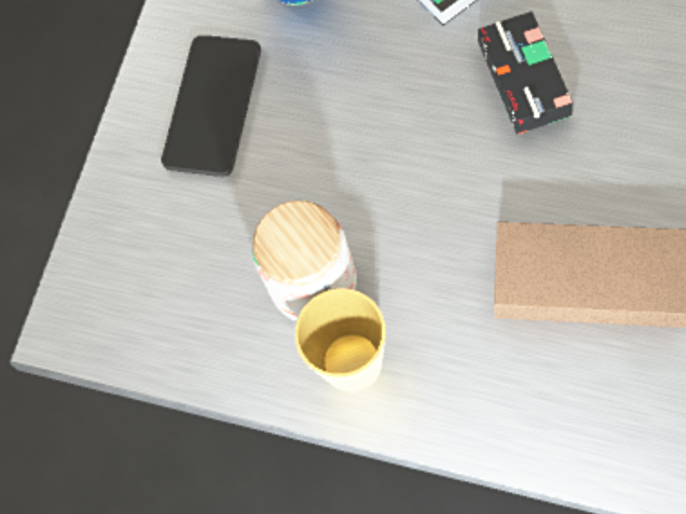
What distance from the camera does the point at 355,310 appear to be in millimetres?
1210

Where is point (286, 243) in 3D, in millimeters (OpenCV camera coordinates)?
(-50, -12, 1182)

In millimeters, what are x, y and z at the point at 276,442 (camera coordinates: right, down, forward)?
(-93, 256, 1856)

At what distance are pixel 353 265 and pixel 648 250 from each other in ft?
0.905

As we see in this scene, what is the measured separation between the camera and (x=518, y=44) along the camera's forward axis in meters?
1.319

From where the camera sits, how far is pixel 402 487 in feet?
5.951

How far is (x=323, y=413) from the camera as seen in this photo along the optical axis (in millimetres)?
1242

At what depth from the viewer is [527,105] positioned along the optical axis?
4.246 ft

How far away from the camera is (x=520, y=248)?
4.047 feet

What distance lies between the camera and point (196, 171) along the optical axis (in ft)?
4.389

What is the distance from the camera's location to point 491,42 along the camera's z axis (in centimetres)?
132.4

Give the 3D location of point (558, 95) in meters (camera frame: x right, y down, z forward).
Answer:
(0.213, -0.160, 1.294)

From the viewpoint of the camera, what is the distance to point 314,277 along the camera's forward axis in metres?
1.169
